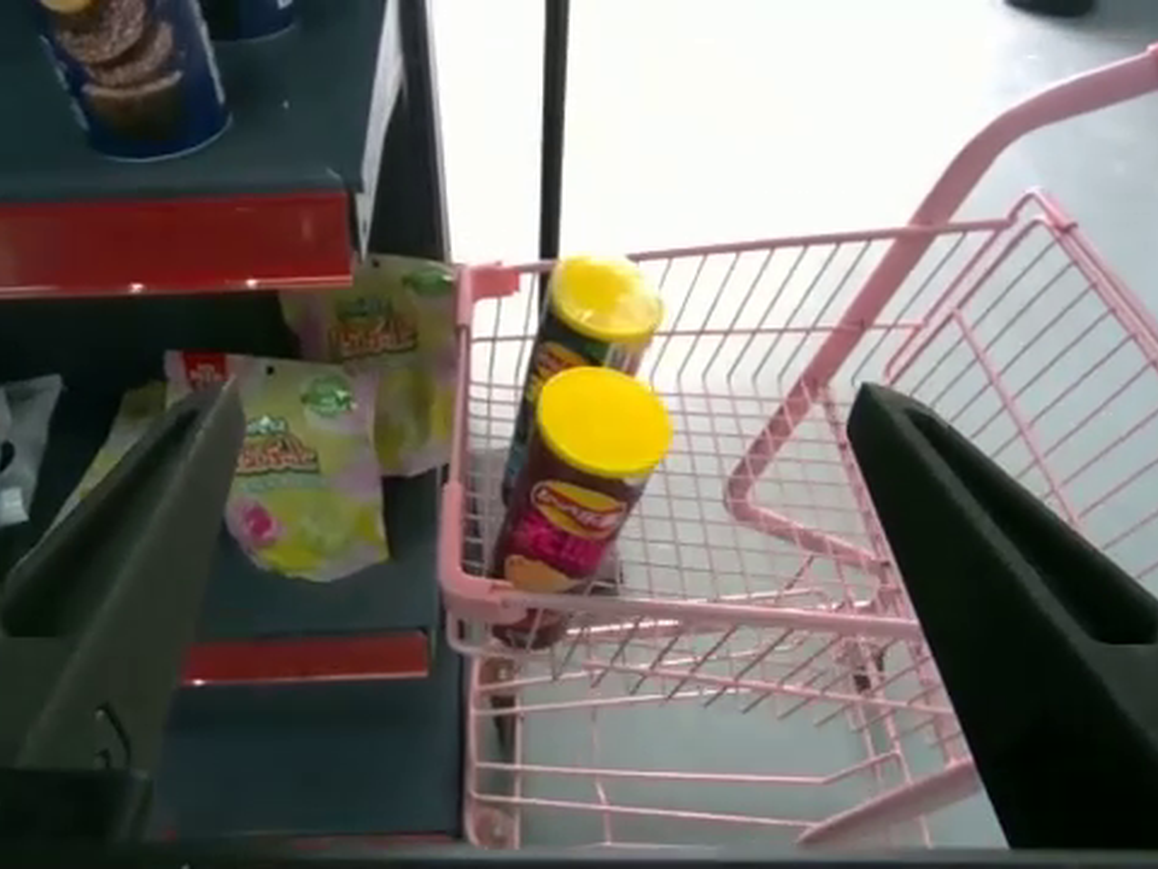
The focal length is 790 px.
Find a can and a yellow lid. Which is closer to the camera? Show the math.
Can: at (129, 47), depth ~ 31.4 cm
Yellow lid: at (606, 430), depth ~ 39.2 cm
Depths: 31.4 < 39.2
Closer: can
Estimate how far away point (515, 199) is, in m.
1.961
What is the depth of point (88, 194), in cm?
33.6
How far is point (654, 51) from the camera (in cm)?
257.2
